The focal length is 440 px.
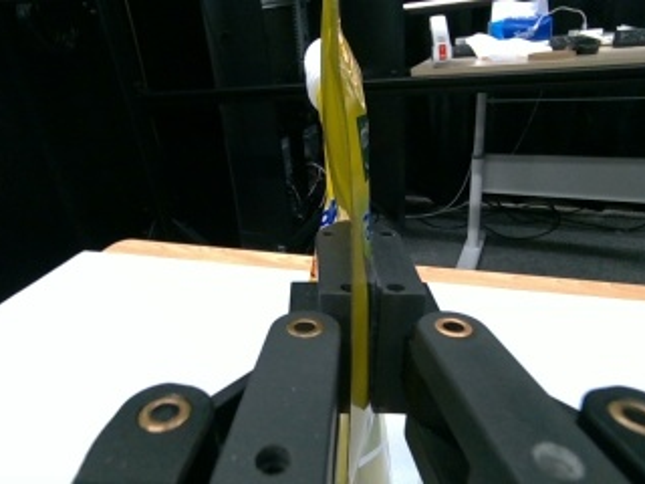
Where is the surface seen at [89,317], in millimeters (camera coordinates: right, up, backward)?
(-250, -81, -465)

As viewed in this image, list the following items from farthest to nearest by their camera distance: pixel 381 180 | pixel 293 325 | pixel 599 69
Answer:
pixel 381 180
pixel 599 69
pixel 293 325

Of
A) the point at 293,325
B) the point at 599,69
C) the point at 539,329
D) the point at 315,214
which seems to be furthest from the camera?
the point at 315,214

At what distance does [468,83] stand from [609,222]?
125.9 centimetres

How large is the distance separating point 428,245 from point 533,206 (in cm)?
54.0

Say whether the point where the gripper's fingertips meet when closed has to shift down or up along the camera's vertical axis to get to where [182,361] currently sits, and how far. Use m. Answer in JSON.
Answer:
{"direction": "down", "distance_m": 0.100}

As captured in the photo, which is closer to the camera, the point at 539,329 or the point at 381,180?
the point at 539,329

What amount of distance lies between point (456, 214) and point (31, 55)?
168.9 centimetres

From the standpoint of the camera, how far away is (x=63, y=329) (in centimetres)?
45.1

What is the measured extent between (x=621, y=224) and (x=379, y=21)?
130.2 cm

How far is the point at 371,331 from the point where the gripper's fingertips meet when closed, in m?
0.031

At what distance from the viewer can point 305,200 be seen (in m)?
1.993

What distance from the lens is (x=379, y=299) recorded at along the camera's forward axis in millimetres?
80

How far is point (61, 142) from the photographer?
4.083 ft

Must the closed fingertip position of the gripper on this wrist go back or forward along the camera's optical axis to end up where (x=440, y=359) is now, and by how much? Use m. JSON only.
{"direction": "back", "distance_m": 0.048}

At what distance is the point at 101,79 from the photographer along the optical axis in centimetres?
132.9

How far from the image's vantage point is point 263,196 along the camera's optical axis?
1.617 m

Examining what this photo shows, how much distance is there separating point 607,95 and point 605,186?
357 millimetres

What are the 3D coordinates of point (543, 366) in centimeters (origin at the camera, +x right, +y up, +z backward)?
(17.0, -9.5, -33.8)

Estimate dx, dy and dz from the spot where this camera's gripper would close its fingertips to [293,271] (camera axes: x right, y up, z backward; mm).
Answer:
(-41, -27, -394)

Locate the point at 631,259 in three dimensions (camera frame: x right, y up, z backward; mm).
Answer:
(1126, -62, -1600)

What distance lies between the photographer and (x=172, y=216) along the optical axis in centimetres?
161.9

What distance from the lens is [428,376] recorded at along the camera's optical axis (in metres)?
0.067

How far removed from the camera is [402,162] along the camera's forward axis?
161.1 cm

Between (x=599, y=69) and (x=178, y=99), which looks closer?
(x=599, y=69)

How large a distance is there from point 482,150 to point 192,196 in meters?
1.048

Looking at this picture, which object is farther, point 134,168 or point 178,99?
point 134,168
